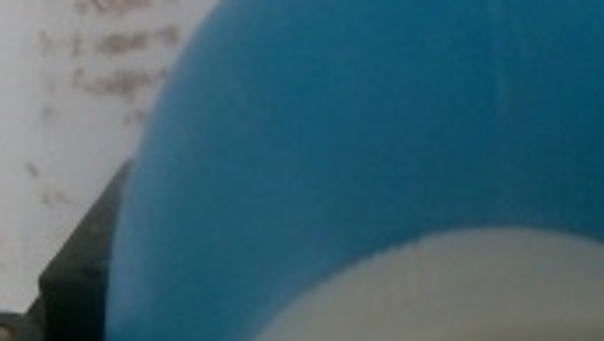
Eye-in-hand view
Checking: how far is the spot at <317, 86> from my camera right now?
a: 155 mm b: 26 mm c: 85 mm d: 47 mm
=> c
please estimate depth for the spot at <43, 240>
a: 1107 mm b: 229 mm c: 504 mm
=> b
Tell me which of the spot at <430, 89> and the spot at <138, 36> is more distant from the lens.
a: the spot at <430, 89> b: the spot at <138, 36>
=> b
What's the range from the camera to the spot at <514, 163>?
a: 81 mm b: 38 mm c: 172 mm d: 18 mm
=> a
I need to know: is the spot at <331, 145> over 62 mm from the camera?
a: Yes b: No
=> a
What depth does the camera see the spot at <22, 297> at?
a: 462 mm b: 117 mm c: 233 mm
=> c
